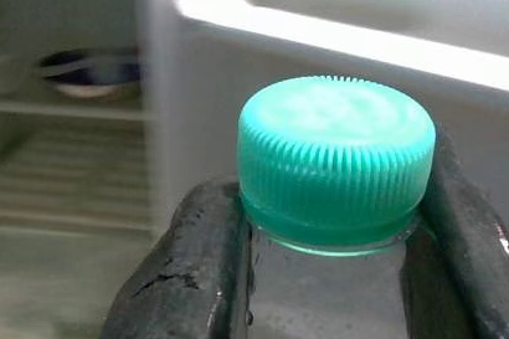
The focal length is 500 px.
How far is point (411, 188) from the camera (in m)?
0.072
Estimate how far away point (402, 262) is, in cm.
7.9
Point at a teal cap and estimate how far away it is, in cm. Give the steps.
Position in the image: (337, 149)
Opposite edges: (238, 162), (430, 162)
Apparent size = 430 - 238 = 192 px
Actual size ~ 2.8 cm
Distance = focal length * actual size / apparent size = 500 * 2.8 / 192 = 7.3 cm
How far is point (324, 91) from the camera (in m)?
0.083
